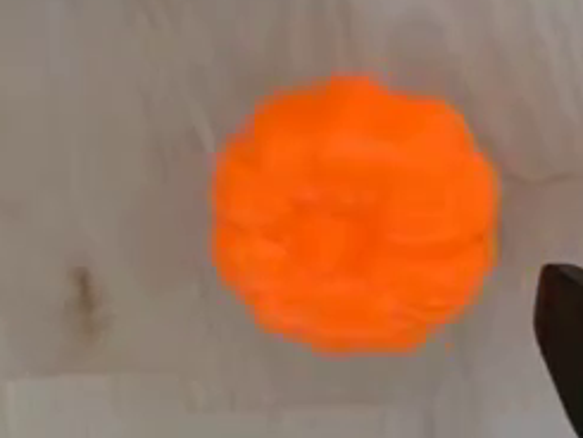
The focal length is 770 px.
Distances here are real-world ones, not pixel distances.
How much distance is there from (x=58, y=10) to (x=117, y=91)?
0.023 meters

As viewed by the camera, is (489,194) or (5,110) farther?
(5,110)

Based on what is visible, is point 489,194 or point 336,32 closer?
point 489,194

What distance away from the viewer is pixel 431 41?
16.1 centimetres

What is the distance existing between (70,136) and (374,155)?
0.076m

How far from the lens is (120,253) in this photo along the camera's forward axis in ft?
0.574

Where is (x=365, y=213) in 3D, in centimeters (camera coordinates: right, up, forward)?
(1.2, 0.1, 13.2)

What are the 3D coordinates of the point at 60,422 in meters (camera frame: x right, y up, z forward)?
(-0.057, -0.049, 0.184)

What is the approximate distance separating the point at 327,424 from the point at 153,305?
47mm

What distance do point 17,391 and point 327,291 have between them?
92mm

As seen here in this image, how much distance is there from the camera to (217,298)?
0.175 meters

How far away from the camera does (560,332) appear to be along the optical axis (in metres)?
0.107

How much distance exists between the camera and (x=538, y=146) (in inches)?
6.40

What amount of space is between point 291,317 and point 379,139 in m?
0.035

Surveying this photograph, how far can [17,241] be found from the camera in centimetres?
17.7

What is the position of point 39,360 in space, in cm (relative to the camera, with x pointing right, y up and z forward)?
(-6.1, -3.4, 18.2)

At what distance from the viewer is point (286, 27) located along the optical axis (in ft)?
0.533

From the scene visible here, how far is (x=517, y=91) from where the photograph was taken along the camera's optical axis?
161 millimetres

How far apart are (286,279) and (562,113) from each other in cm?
6.8

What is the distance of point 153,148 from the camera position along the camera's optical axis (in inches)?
6.68
